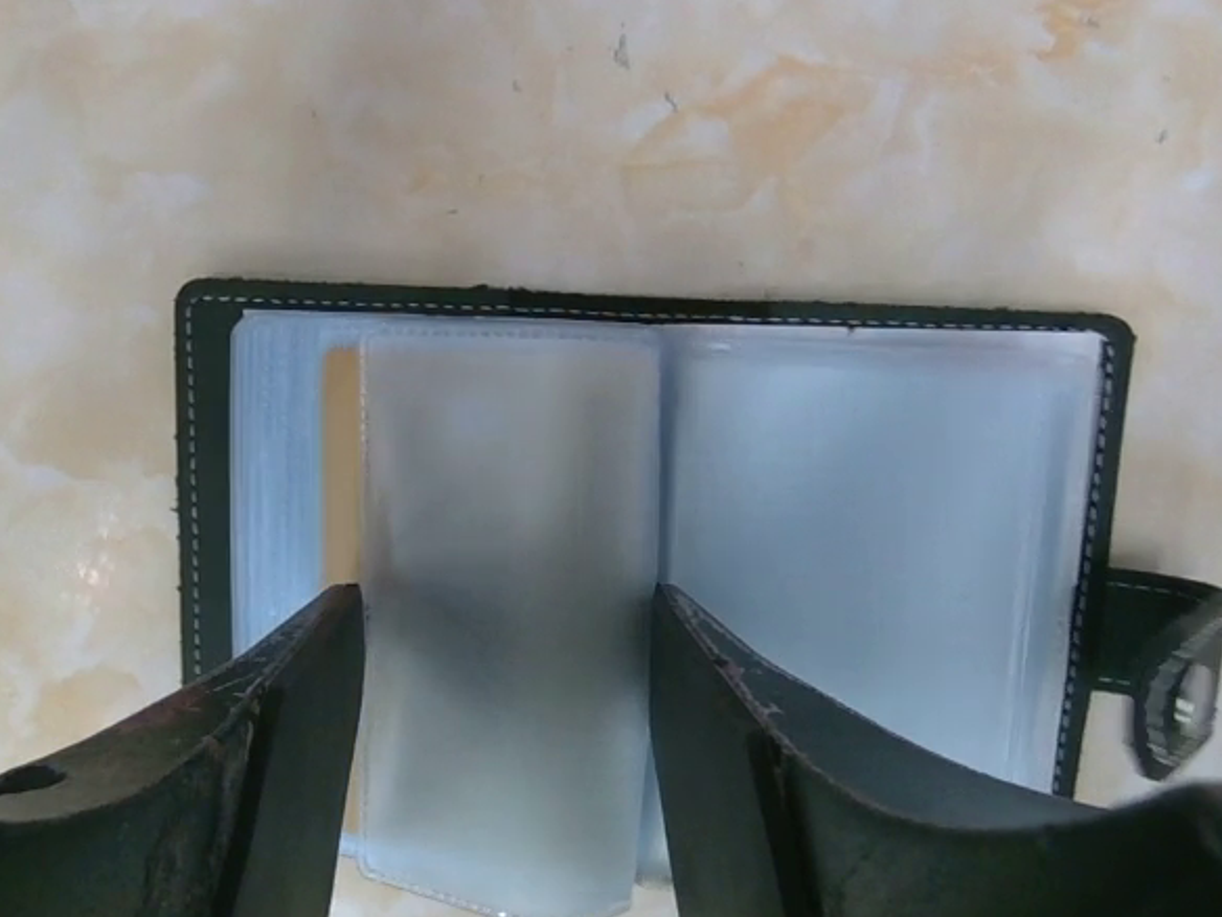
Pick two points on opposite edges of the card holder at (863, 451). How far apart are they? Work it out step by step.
Actual size ≈ 16.3 cm
Edges: (183, 595), (1220, 631)
Apparent size = √((1220 - 183)² + (631 - 595)²) = 1038 px
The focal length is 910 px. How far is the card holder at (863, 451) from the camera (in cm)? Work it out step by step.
Depth = focal length · actual size / apparent size = 910 · 16.3 / 1038 = 14.3 cm
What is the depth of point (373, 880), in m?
0.172
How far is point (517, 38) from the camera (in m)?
0.150
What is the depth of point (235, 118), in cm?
15.7
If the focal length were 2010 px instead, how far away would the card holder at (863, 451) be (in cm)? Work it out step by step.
Depth = focal length · actual size / apparent size = 2010 · 16.3 / 1038 = 31.6 cm
